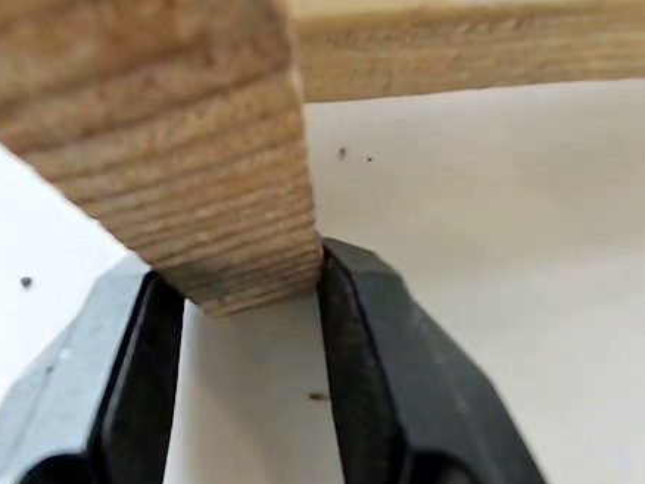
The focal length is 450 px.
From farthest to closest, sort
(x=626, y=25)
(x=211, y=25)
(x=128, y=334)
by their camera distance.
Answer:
1. (x=626, y=25)
2. (x=128, y=334)
3. (x=211, y=25)

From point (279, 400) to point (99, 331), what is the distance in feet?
0.129

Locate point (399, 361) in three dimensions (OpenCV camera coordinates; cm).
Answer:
(1.0, 1.6, 6.3)

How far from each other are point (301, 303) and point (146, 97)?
6.0cm

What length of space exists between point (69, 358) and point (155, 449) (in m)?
0.021

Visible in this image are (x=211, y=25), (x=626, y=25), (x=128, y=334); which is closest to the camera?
(x=211, y=25)

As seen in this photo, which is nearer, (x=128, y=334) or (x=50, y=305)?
(x=128, y=334)

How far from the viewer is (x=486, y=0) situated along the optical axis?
79 mm

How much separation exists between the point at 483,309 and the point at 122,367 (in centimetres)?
7.2

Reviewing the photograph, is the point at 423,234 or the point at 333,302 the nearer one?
the point at 333,302

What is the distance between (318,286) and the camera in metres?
0.091

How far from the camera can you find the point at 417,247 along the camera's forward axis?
0.102m

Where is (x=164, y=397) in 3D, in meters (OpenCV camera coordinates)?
(-0.026, 0.026, 0.073)

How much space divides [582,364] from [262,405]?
0.064 meters

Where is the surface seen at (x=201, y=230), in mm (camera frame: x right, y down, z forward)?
(-18, -2, 64)

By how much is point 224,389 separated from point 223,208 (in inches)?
1.76

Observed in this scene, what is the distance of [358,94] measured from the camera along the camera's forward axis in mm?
91

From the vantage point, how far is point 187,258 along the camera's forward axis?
0.226 feet

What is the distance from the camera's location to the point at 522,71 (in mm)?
93

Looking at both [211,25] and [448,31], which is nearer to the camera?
[211,25]

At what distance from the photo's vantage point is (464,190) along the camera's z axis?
0.107 metres

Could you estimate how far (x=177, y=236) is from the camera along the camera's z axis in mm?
63

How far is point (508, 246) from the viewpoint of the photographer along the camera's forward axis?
0.104 meters
